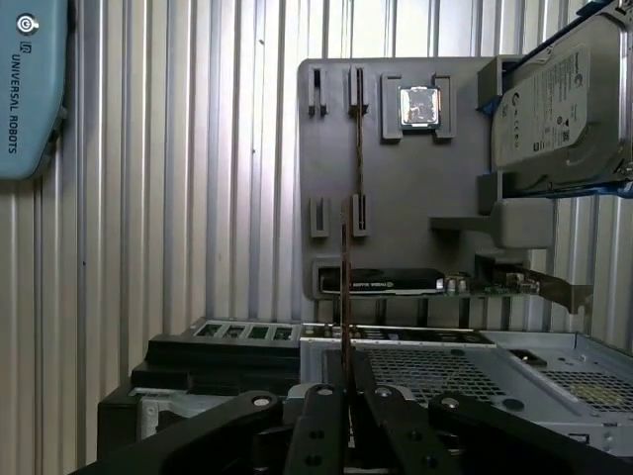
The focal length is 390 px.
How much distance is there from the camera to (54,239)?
354 millimetres

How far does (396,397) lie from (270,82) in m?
0.312

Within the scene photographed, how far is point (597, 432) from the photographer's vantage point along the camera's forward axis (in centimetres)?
19.3

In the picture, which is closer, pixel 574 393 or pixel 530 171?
pixel 574 393

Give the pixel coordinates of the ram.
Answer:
[345,287]

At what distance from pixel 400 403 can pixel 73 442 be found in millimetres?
391

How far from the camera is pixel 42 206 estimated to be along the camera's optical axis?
0.354m

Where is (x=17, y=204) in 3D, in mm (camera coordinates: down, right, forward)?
(-34, -274, 352)

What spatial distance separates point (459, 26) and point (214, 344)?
34.1cm

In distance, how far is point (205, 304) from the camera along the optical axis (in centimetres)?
35.9

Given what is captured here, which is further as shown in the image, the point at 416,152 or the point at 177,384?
the point at 416,152

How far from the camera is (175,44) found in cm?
34.7

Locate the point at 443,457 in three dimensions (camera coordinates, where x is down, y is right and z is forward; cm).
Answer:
(4.3, 2.5, 7.7)

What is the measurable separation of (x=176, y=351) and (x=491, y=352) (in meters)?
0.224

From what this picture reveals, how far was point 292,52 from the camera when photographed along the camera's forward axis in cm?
35.0

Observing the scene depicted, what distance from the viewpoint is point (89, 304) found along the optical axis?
358 mm

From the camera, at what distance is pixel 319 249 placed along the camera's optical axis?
0.352 m

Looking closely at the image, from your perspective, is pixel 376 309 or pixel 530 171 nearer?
pixel 530 171
